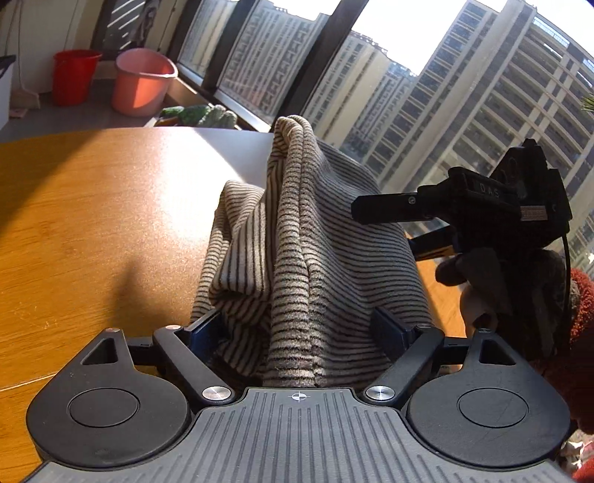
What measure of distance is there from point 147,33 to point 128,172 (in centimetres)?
200.0

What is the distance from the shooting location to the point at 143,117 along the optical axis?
1.30m

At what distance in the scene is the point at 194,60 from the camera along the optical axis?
1.53 meters

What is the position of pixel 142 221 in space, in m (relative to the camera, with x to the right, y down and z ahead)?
(-0.112, -0.018, 0.176)

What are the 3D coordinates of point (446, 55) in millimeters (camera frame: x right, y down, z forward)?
(552, -709, 731)

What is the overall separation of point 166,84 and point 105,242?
5.251 feet

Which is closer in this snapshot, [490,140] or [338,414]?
[338,414]

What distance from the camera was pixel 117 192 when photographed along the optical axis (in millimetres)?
180

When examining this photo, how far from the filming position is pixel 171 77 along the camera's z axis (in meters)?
1.25

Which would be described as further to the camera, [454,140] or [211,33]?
[211,33]

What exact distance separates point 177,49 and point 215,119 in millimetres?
1008

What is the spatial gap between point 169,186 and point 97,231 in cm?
8.0

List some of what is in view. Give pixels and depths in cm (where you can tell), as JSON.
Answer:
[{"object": "wooden table", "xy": [93, 223], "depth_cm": 15.1}, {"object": "folded striped knit garment", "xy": [316, 253]}]

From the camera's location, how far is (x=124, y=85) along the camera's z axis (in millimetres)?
1146

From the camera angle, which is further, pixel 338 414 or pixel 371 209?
pixel 371 209

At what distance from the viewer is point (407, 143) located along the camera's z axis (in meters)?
0.95

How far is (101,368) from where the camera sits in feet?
0.20

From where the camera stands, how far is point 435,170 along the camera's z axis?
91.6 centimetres
